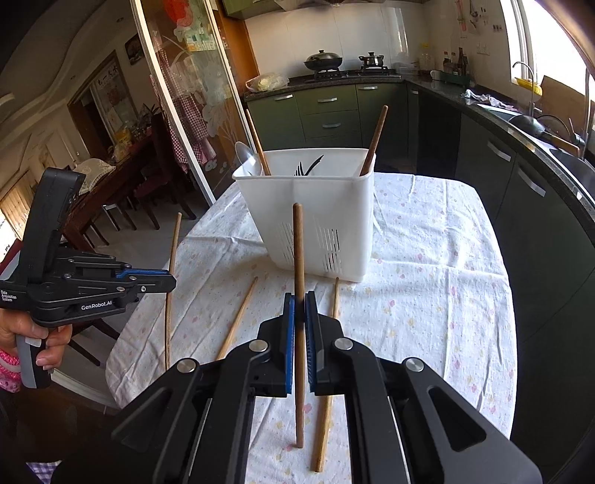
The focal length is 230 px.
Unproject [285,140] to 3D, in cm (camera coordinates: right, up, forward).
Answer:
(-8.1, 89.7, 181.3)

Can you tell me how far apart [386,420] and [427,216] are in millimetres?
379

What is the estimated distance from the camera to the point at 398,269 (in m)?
0.289

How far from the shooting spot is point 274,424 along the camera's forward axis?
7.35 inches

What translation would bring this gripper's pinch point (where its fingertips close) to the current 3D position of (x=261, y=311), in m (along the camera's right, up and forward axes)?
(-0.045, -0.050, 0.164)

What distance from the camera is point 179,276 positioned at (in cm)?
37.6

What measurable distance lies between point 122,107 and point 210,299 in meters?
3.584

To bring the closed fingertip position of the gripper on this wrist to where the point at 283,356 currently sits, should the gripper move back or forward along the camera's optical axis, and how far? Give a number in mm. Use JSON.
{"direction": "back", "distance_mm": 57}

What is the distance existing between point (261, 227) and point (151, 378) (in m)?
0.273

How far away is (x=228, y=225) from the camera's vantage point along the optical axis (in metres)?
0.450

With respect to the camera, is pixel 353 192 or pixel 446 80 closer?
pixel 353 192

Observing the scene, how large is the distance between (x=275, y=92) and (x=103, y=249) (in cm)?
258.7

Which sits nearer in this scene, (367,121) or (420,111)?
(420,111)

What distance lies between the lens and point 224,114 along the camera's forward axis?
136.0 cm

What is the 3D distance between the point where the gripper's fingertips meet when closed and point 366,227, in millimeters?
128

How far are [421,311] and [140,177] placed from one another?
2.834 metres

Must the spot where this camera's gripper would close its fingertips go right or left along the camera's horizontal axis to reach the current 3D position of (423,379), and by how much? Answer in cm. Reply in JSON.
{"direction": "right", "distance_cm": 3.7}

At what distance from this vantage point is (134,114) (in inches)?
85.84

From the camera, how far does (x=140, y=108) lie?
2.104 meters

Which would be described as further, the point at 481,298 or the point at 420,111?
the point at 420,111

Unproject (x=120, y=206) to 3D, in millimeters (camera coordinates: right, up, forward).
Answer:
(-1931, 435, 1969)

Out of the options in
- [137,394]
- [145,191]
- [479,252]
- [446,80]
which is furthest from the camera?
[145,191]

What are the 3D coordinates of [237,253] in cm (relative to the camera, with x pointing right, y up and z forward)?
(-9.9, -1.3, 38.3)

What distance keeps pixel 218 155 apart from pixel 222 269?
1.209 m

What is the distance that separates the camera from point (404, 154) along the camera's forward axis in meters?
1.715

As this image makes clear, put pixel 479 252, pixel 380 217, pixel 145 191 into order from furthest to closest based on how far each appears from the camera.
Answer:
1. pixel 145 191
2. pixel 380 217
3. pixel 479 252

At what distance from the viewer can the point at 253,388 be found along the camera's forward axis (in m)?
0.061
